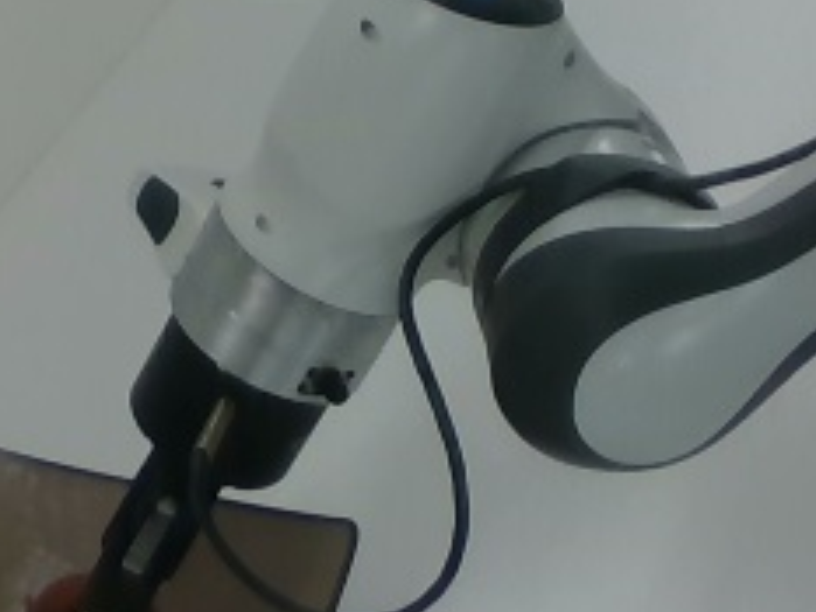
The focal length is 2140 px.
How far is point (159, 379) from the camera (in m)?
0.85
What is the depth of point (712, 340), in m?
0.73
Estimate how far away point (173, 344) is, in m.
0.85
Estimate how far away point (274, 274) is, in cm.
80.3
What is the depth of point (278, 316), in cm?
80.6
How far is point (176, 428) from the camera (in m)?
0.85
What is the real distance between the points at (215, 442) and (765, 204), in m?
0.24
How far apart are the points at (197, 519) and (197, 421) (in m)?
0.06
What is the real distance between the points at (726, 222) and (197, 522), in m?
0.26
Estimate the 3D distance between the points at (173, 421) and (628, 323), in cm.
20.4
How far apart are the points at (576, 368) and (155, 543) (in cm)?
20.8
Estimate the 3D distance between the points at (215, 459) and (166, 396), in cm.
3.2
